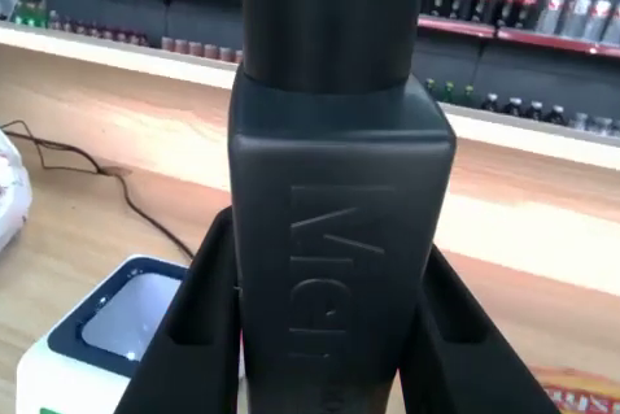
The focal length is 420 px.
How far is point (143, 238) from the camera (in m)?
0.45
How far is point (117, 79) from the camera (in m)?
0.61
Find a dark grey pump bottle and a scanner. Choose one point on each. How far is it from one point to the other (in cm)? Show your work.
Dark grey pump bottle: pixel (343, 135), depth ≈ 6.2 cm
Scanner: pixel (319, 278), depth ≈ 7.8 cm
Gap across the image ≈ 2.3 cm
Depth gap = 7.8 − 6.2 = 1.6 cm
Distance = √(gap across the image² + depth gap²) = √(2.3² + 1.6²) = 2.8 cm
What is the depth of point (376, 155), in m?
0.06
